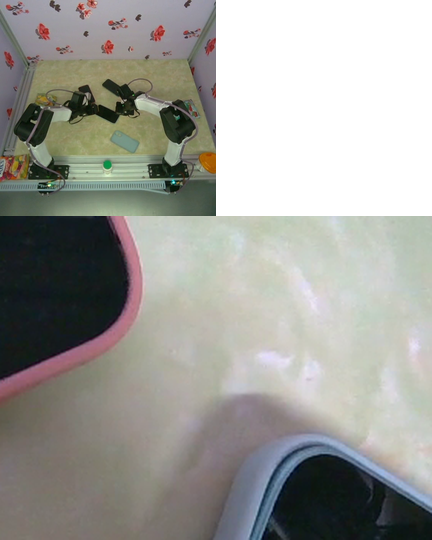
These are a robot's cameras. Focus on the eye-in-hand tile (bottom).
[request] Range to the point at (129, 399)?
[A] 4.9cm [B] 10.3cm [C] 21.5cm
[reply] [B]
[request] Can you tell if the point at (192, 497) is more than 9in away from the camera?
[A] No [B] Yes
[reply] [A]
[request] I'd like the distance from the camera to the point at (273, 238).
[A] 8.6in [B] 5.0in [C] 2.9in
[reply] [B]
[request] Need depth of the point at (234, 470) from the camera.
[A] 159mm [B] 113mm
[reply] [B]
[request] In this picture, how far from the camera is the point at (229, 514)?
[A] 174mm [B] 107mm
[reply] [B]
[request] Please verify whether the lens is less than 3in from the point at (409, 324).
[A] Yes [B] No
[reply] [B]
